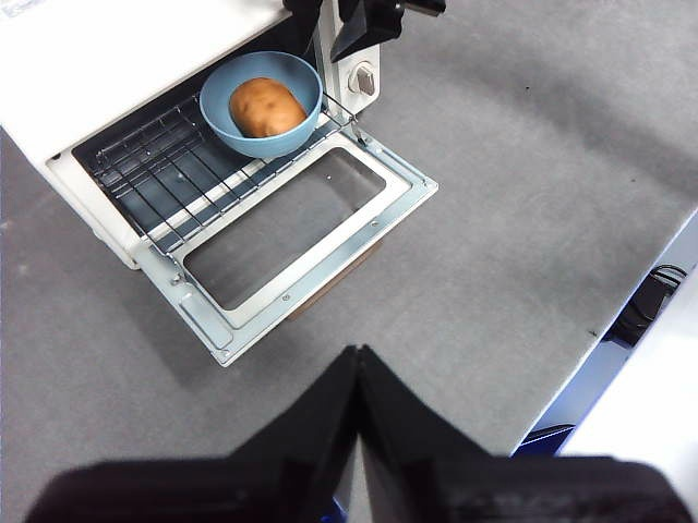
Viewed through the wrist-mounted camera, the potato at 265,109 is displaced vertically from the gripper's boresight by 1.6 inches up.
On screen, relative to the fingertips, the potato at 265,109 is higher.
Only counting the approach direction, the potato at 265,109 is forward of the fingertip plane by 15.7 inches.
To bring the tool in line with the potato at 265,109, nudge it left.
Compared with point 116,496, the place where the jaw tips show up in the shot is higher.
